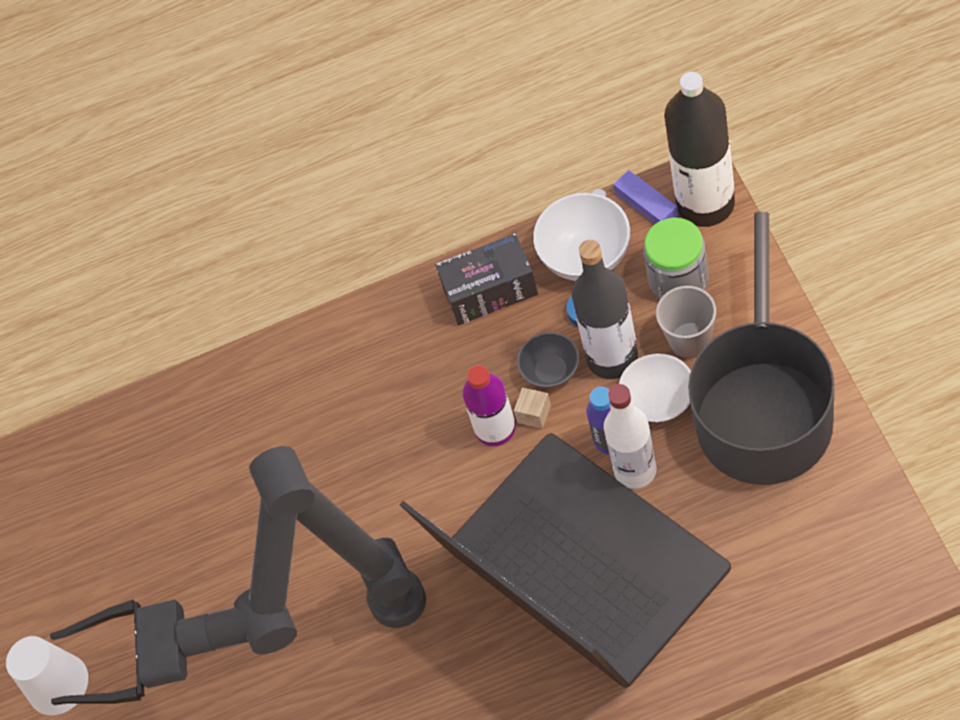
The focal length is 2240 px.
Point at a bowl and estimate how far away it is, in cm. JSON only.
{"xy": [577, 227], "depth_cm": 336.5}
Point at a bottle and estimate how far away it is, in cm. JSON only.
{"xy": [629, 440], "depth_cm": 302.9}
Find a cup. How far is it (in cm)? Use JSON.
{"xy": [687, 319], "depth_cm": 325.8}
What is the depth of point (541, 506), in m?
3.149
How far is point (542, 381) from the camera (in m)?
3.255
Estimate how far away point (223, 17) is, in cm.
446.0
